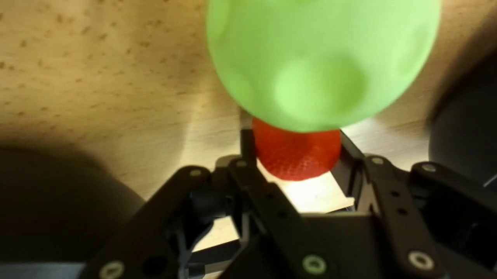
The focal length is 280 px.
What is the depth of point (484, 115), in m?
0.158
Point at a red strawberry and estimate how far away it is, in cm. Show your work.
Position in the image: (297, 156)
Edge pixels: (256, 146), (338, 158)
Size in the image = sqrt((338 - 256)^2 + (158 - 146)^2) = 83 px
Physical size ≈ 4.1 cm
Distance from the camera = focal length * physical size / size in the image = 280 * 4.1 / 83 = 13.8 cm
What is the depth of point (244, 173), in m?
0.115
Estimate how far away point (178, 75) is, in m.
0.125
